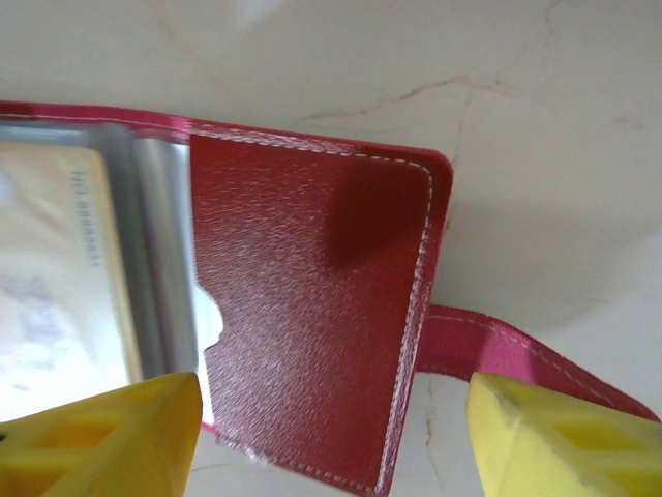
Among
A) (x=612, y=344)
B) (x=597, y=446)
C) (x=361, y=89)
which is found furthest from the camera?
(x=612, y=344)

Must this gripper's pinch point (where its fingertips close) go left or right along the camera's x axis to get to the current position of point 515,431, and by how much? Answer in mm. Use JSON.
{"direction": "right", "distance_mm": 32}

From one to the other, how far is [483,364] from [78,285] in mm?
114

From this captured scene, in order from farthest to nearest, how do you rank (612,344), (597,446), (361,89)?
(612,344) > (361,89) > (597,446)

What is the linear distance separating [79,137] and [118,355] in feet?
0.201

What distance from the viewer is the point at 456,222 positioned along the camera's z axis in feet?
0.342

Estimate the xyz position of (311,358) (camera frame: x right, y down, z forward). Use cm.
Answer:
(-0.5, 3.0, 11.1)

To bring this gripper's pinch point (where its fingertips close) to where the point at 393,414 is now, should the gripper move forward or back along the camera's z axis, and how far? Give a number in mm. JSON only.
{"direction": "forward", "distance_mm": 19}

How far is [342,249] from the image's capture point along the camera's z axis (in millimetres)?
96

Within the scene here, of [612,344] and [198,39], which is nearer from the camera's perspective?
[198,39]

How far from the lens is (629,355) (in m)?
0.118

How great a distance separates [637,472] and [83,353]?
131 mm

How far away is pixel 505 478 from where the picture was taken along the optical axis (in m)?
0.075

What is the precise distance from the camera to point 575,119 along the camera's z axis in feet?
0.299

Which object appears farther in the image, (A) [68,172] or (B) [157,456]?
(A) [68,172]

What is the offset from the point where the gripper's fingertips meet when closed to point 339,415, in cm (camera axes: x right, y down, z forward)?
(0.2, 1.5, 2.3)

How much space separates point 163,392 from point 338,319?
44mm

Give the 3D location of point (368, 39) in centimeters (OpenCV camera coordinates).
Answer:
(0.9, -4.5, 8.8)

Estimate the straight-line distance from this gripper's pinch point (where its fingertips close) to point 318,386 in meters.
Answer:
0.022

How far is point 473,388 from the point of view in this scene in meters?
0.091

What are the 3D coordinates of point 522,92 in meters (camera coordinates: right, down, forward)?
(0.043, -0.035, 0.090)

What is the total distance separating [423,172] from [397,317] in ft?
0.119

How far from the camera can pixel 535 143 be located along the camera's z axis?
3.71 inches

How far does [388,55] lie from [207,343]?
90mm

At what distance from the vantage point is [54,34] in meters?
0.092

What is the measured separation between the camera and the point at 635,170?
9.5cm
